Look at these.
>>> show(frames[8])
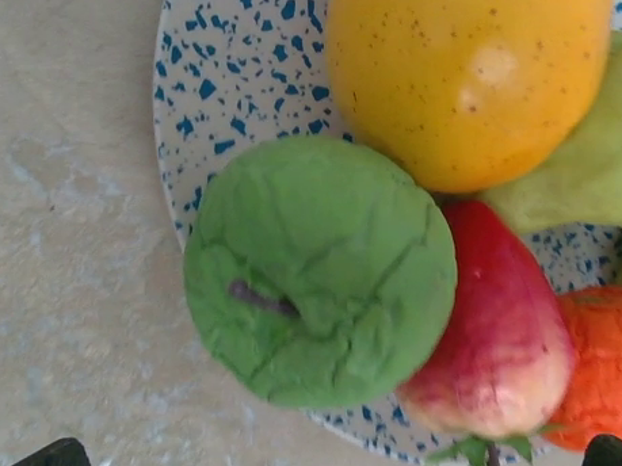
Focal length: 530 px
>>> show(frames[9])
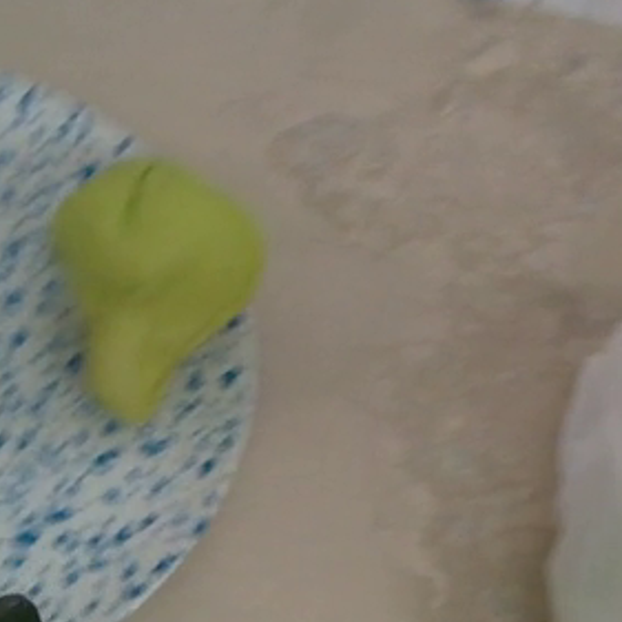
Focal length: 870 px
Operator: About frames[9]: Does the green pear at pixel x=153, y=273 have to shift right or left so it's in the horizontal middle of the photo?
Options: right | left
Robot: right
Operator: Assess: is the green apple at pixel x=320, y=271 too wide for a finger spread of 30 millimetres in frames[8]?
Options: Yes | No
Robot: Yes
